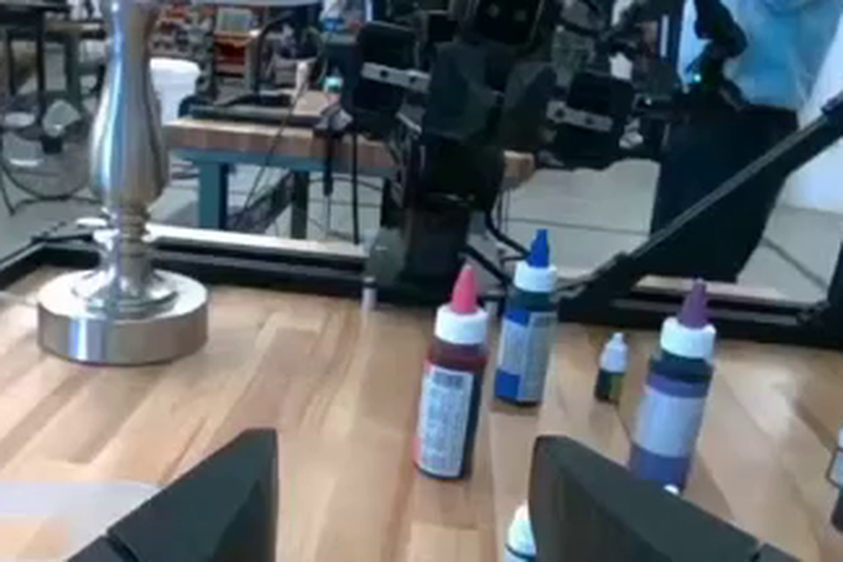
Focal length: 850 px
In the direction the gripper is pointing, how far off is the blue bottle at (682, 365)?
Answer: 32.4 centimetres.
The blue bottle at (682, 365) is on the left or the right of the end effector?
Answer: Right.
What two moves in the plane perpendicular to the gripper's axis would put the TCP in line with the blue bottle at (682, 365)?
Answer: 17.1 centimetres right, 11.6 centimetres down.
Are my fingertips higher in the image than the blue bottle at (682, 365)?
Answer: No.
